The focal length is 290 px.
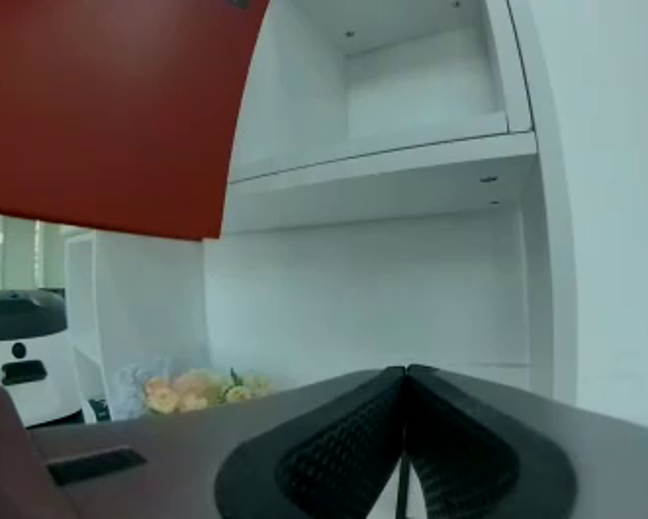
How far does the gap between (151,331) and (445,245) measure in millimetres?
614

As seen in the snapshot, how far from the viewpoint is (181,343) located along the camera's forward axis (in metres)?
0.688

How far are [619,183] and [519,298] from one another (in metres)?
0.212

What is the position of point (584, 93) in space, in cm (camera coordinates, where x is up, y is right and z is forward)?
(22.6, 34.9, 26.3)

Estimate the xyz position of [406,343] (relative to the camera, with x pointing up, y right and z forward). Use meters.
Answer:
(-0.133, 0.122, 0.445)

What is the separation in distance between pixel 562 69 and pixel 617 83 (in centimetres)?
8.5

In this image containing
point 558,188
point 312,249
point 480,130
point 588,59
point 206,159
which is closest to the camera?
point 558,188

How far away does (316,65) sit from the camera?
0.404 metres

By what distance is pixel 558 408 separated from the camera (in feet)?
0.206

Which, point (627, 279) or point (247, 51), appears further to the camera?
point (627, 279)

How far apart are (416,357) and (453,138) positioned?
361mm

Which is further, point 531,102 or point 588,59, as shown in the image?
point 588,59

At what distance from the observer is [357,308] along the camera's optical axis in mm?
492

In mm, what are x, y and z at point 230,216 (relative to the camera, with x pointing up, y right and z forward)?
(55, -127, 403)

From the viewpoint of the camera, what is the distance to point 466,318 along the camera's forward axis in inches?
15.33

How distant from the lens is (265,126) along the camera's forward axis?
1.082 ft

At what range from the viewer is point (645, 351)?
24.3 cm

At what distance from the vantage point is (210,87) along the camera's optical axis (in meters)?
0.177

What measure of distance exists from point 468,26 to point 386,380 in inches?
20.91

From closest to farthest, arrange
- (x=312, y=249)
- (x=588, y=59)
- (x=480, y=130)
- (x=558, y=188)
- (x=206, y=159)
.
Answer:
(x=558, y=188) → (x=480, y=130) → (x=206, y=159) → (x=588, y=59) → (x=312, y=249)

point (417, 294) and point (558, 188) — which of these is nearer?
point (558, 188)

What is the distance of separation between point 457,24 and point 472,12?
0.036 metres

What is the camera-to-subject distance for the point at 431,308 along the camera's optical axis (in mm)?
419
